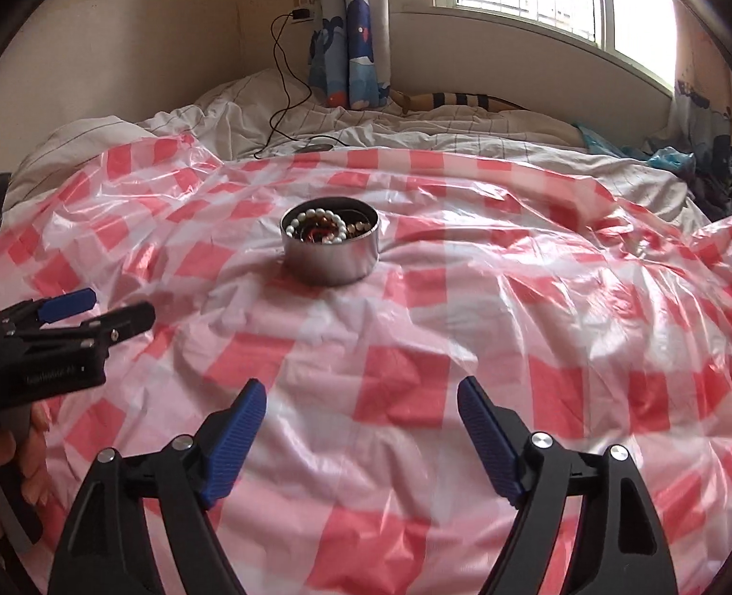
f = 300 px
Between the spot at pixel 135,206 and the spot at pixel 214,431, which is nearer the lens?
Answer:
The spot at pixel 214,431.
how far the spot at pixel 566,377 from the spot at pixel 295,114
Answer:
32.9 inches.
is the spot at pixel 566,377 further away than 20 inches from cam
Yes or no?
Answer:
No.
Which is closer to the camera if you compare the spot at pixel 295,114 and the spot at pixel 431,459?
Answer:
The spot at pixel 431,459.
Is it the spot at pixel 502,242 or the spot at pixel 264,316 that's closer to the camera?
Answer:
The spot at pixel 264,316.
